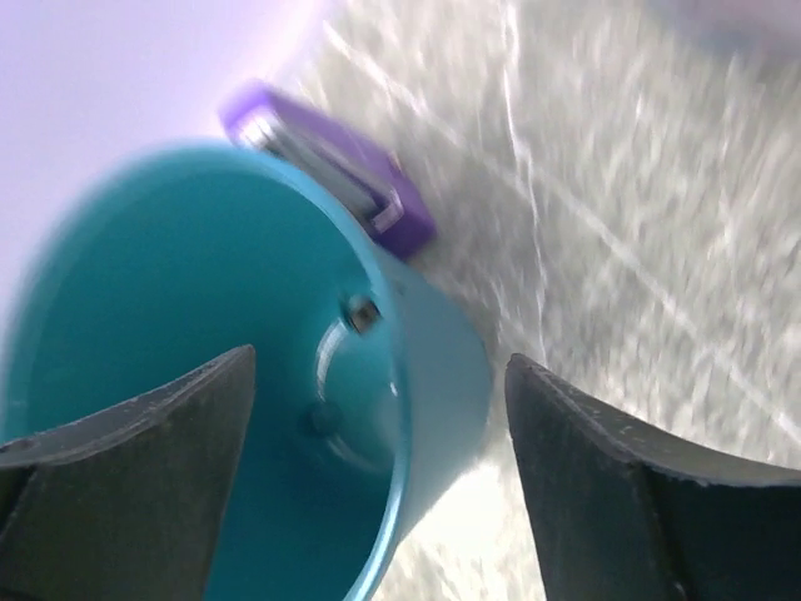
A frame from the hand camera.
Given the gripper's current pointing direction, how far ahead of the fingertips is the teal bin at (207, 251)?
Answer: About 0.144 meters
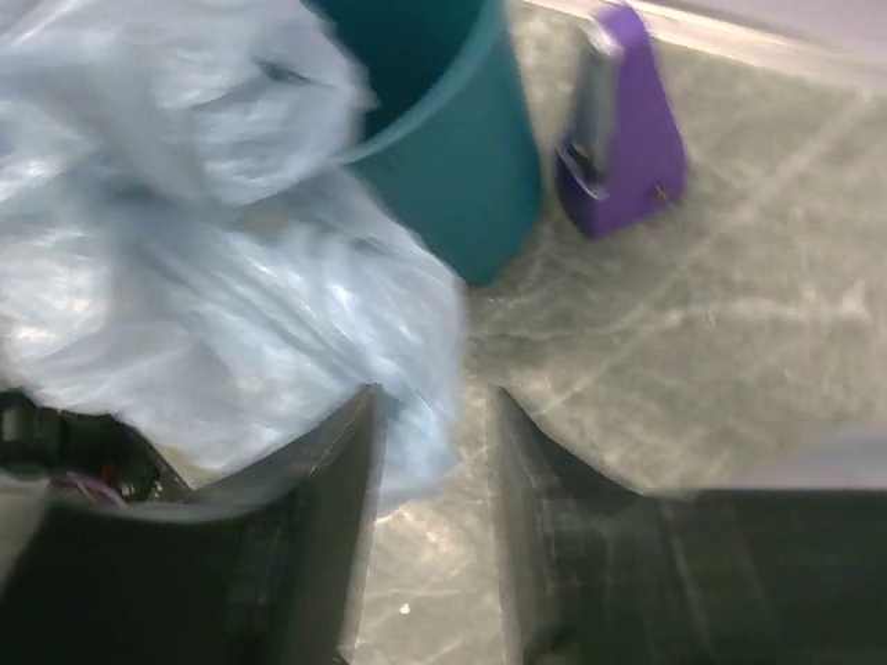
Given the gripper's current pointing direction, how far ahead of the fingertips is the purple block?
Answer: About 0.318 meters
